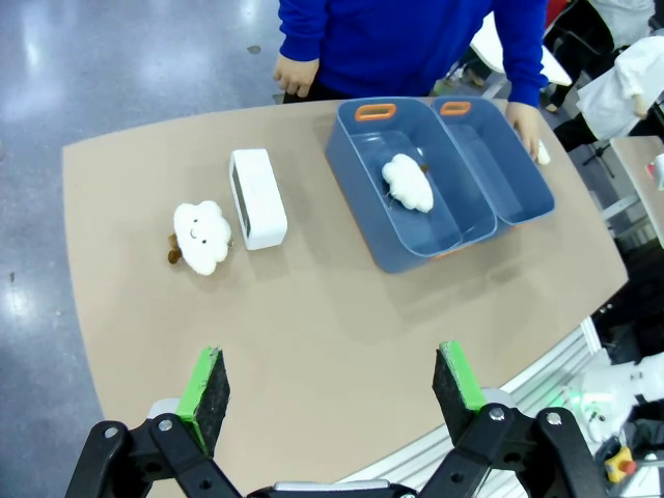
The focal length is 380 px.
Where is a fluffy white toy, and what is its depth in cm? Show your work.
Position in the image: (409, 184)
Endpoints: (387, 163), (432, 207)
Span in pixels = sqrt((432 - 387)**2 + (207 - 163)**2) = 63 px
Actual span ~ 10.4 cm
Depth = focal length * actual span / span in pixels = 380 * 10.4 / 63 = 62.7 cm
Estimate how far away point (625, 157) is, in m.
1.358
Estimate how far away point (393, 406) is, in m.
0.496
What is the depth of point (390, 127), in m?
0.673
